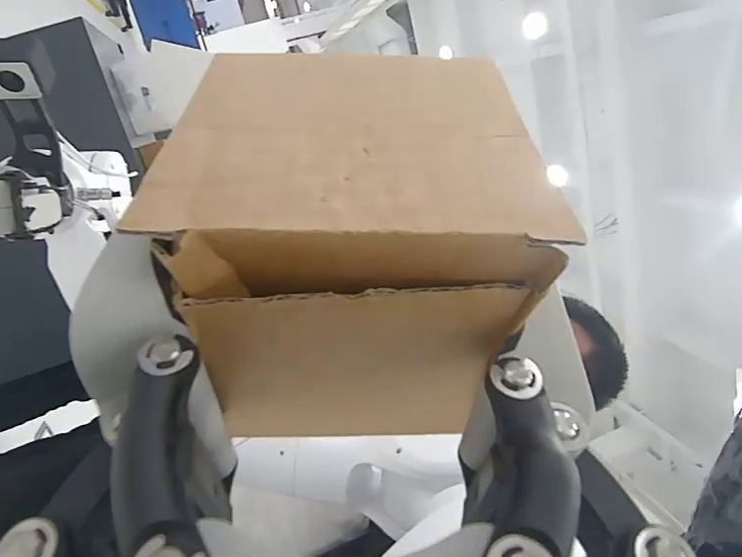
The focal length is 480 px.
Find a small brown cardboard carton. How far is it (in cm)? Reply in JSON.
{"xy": [354, 226], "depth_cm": 8.3}
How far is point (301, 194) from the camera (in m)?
0.089
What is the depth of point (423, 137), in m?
0.104
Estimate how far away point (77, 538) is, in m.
0.075
